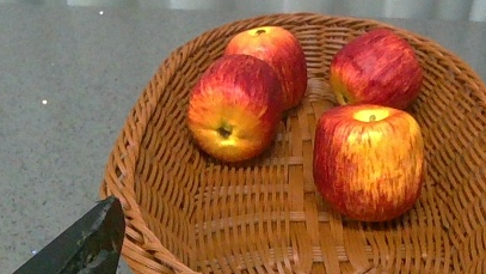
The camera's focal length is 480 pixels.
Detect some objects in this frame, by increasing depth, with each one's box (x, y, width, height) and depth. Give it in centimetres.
1. red apple: [313, 105, 111, 116]; 26.2 cm
2. red apple: [187, 54, 97, 108]; 31.2 cm
3. red apple: [331, 28, 92, 81]; 34.7 cm
4. red apple: [226, 26, 81, 84]; 37.1 cm

